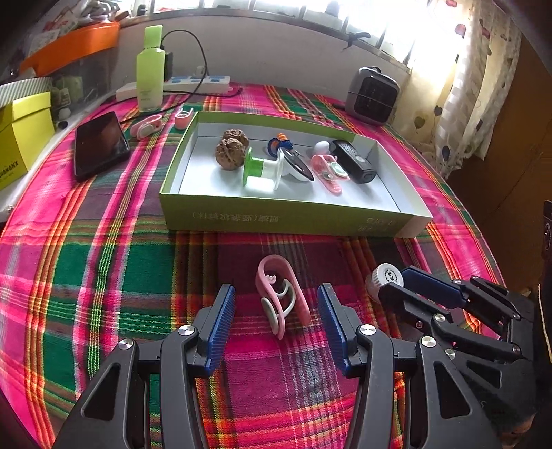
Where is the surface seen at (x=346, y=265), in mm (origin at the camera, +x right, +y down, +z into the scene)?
(56, 24, 161)

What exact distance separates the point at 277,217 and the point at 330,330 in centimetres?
8.4

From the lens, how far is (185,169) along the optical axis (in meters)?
0.18

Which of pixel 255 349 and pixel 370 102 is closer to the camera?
pixel 255 349

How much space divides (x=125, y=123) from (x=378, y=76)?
1.640 ft

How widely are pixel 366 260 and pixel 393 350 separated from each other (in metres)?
0.11

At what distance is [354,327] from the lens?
0.08 m

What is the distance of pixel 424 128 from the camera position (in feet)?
1.87

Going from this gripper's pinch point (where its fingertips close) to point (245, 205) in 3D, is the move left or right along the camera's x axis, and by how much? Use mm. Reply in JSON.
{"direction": "left", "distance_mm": 19}

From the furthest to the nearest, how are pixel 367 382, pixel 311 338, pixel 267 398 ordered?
pixel 311 338
pixel 267 398
pixel 367 382

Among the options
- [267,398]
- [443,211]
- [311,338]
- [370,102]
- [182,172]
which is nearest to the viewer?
[267,398]

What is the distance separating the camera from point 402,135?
0.62m

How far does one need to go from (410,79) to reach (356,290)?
81.5 centimetres

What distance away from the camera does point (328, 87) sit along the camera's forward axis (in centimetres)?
53.9

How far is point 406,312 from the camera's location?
10.6cm

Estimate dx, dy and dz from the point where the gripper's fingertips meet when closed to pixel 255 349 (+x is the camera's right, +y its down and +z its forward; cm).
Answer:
(-1.2, 3.2, -1.9)

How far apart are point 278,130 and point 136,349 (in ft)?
0.82

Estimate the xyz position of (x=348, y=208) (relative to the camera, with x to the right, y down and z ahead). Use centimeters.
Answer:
(5.3, -1.9, 14.8)

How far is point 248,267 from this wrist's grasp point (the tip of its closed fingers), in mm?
25

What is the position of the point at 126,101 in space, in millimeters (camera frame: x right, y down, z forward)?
(-313, -278, 294)

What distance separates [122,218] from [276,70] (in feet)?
1.91

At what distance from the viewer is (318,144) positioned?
0.745 feet

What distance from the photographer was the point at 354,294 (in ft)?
0.48

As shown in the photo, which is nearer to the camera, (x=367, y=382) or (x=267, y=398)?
(x=367, y=382)

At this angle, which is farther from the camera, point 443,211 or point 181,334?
point 443,211

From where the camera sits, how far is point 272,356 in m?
0.11

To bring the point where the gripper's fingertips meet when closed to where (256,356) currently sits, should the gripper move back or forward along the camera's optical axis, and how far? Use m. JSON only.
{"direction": "back", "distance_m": 0.022}
